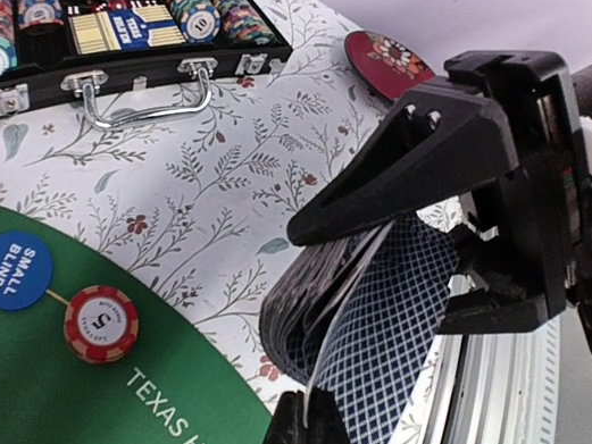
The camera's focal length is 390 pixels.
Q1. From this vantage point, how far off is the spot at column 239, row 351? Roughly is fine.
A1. 22 cm

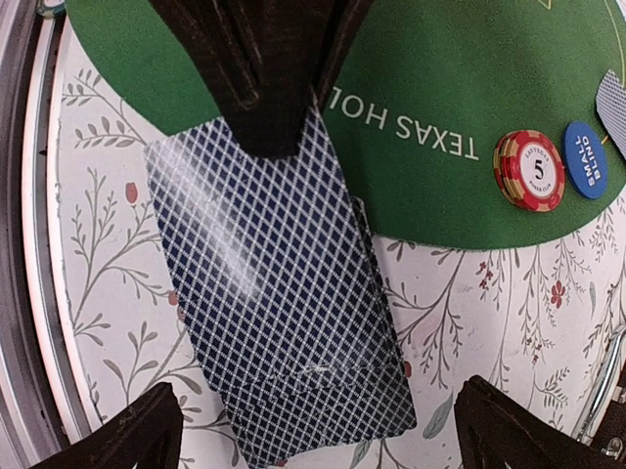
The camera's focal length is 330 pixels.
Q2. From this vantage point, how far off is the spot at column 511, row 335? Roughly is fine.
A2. 14 cm

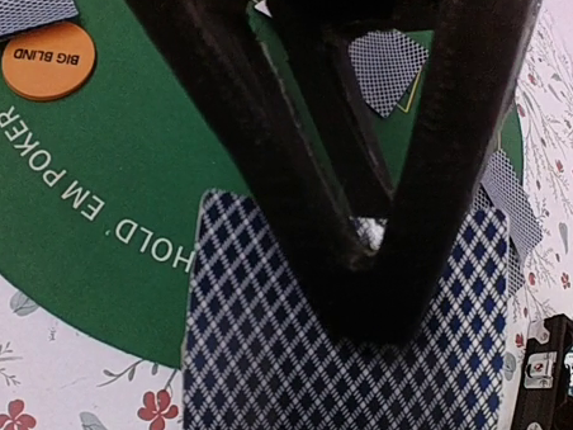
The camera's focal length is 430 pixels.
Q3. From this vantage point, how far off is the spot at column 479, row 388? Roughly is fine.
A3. 6 cm

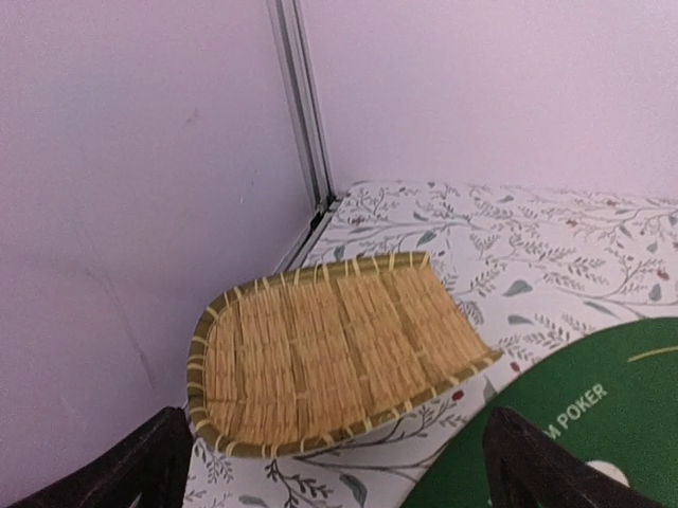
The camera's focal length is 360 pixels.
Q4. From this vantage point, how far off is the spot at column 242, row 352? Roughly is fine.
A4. 27 cm

